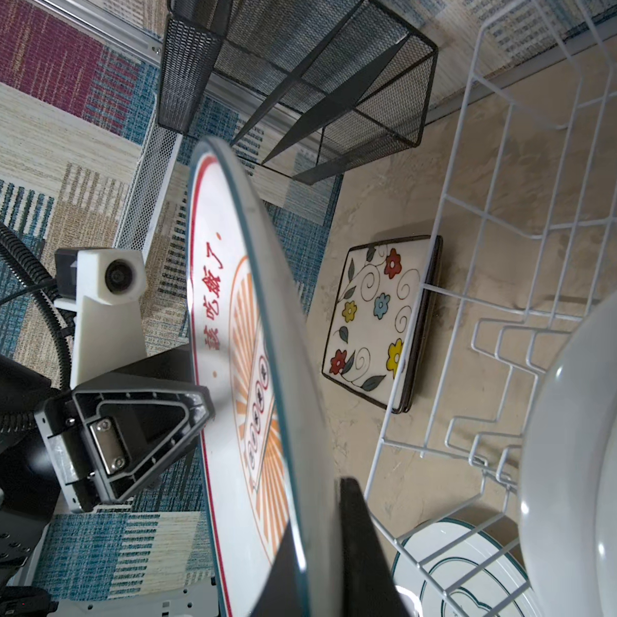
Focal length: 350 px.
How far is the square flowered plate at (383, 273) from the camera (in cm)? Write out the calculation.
Actual span ≈ 21.3 cm
Edges: (363, 397), (396, 239)
Span in pixels = sqrt((396 - 363)^2 + (397 - 239)^2) = 161 px
Distance = focal length * actual span / span in pixels = 350 * 21.3 / 161 = 46.3 cm
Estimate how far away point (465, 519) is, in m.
0.355
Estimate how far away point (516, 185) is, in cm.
39.3
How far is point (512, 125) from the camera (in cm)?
41.8
